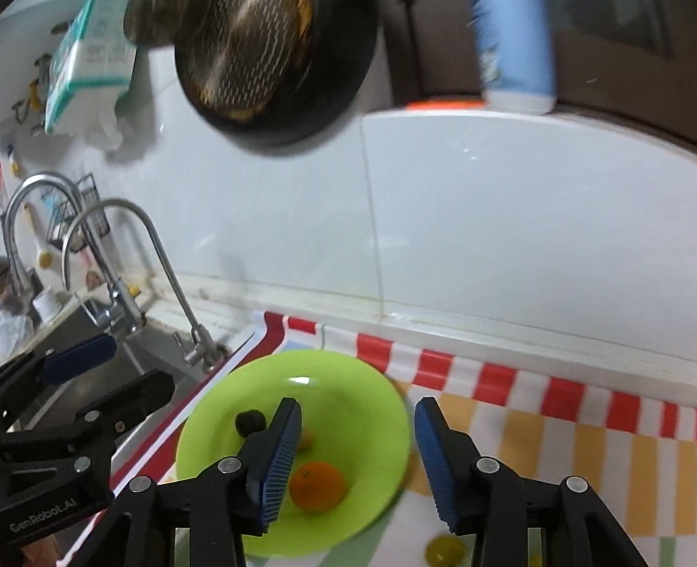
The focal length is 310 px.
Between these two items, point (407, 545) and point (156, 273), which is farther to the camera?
point (156, 273)

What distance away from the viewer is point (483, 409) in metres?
0.254

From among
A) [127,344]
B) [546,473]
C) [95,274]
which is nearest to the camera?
[546,473]

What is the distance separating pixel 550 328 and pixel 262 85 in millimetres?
321

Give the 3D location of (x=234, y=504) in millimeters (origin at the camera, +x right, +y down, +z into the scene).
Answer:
(-28, 52, 58)

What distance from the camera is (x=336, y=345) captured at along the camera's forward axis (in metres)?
0.350

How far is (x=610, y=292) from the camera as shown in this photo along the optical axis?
0.647 feet

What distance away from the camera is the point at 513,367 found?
26.3 centimetres

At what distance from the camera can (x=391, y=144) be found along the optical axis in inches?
9.21

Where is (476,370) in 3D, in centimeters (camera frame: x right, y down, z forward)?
(12.4, 8.1, 27.7)

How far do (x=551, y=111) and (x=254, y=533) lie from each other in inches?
11.73

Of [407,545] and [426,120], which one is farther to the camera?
[426,120]

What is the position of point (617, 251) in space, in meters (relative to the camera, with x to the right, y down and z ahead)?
(0.210, -0.033, 0.180)

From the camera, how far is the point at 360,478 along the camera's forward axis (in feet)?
0.678

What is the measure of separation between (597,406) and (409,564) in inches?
8.76

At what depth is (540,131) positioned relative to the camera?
0.567 ft

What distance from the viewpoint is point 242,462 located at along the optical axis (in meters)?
0.070

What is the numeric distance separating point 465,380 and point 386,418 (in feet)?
0.295

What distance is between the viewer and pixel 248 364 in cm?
32.6

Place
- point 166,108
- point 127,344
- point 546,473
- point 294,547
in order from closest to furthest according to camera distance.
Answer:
point 294,547 → point 546,473 → point 166,108 → point 127,344

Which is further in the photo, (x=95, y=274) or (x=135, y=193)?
(x=95, y=274)

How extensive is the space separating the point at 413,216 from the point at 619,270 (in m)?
0.184

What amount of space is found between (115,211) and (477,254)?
0.678 metres
